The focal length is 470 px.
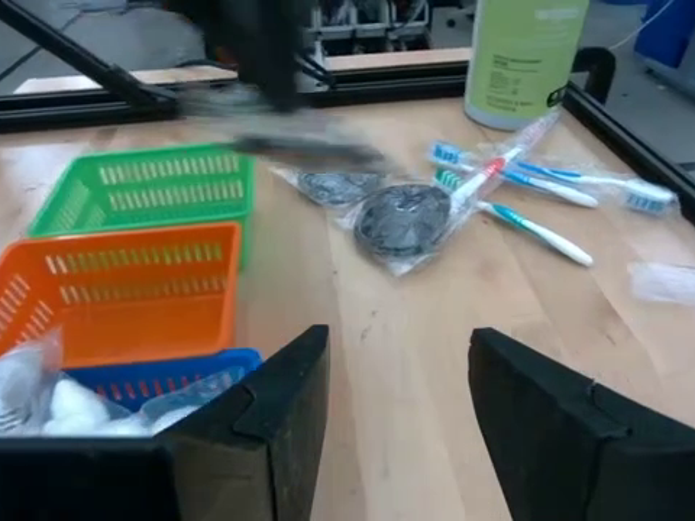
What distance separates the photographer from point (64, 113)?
0.555 meters

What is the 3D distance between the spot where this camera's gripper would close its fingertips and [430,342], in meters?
0.197

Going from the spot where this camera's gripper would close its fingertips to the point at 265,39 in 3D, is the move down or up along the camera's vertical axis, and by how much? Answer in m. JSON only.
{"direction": "up", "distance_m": 0.106}

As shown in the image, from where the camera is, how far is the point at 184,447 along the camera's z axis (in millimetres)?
36

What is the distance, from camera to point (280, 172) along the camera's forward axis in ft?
1.519

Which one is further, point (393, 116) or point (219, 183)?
point (393, 116)

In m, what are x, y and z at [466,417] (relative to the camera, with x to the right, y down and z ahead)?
(0.066, 0.087, 0.257)

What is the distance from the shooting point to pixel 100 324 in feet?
1.042

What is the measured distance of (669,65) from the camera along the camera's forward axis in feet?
8.919

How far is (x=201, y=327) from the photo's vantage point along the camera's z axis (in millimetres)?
312

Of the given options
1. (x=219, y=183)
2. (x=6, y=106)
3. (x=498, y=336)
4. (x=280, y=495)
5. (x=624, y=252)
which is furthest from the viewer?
(x=6, y=106)

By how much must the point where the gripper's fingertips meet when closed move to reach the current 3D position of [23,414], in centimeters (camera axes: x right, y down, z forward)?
(-12.8, 3.6, 5.8)

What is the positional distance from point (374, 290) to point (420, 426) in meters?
0.109

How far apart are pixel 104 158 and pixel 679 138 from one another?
256.1cm

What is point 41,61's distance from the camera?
3.035 metres

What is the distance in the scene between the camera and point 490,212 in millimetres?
392

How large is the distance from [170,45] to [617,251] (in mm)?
3343

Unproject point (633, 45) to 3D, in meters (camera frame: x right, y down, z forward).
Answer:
(1.890, -1.420, 3.062)

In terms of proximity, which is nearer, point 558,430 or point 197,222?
point 558,430

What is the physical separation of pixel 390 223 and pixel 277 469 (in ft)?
1.061

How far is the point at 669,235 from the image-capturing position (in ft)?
1.202

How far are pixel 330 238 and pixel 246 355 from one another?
0.176 metres

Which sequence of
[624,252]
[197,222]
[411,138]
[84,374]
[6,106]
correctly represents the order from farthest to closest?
[6,106], [411,138], [624,252], [197,222], [84,374]

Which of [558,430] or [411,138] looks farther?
[411,138]

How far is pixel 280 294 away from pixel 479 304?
0.461 ft

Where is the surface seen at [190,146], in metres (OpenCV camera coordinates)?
(-0.134, -0.097, 0.402)

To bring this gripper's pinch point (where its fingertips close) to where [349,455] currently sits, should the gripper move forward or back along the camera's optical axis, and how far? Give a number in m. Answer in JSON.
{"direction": "forward", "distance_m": 0.135}
